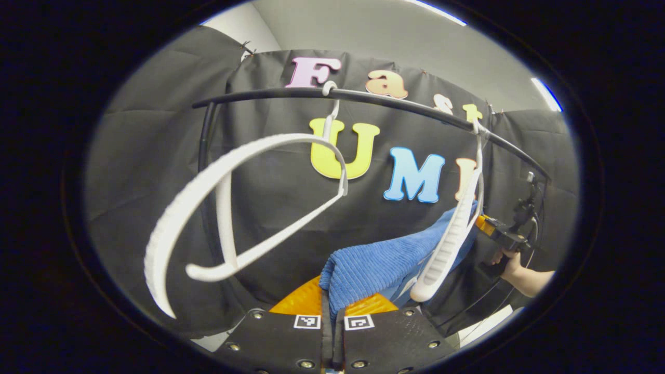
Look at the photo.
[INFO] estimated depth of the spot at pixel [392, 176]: 865 millimeters
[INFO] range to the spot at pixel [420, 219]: 901 millimeters
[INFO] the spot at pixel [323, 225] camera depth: 817 millimeters
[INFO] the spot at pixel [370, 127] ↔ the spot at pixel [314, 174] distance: 406 millimeters
